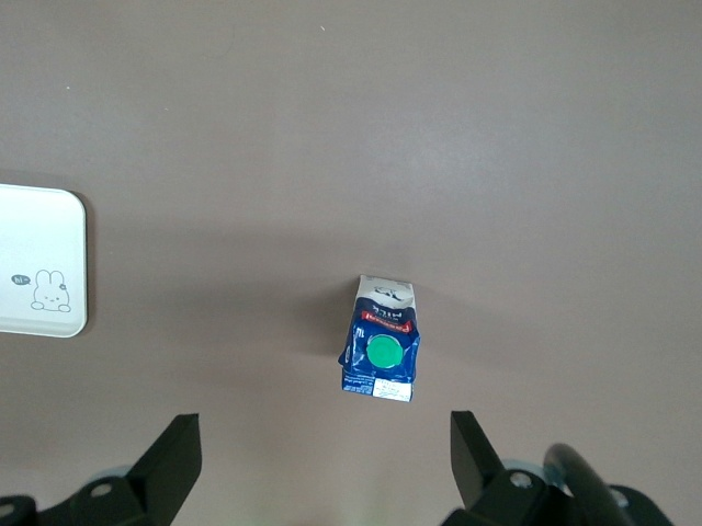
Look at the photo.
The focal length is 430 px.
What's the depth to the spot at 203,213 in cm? 60.3 cm.
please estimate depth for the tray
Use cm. 62.0 cm.
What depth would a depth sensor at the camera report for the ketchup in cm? No ketchup in view, so I can't say.
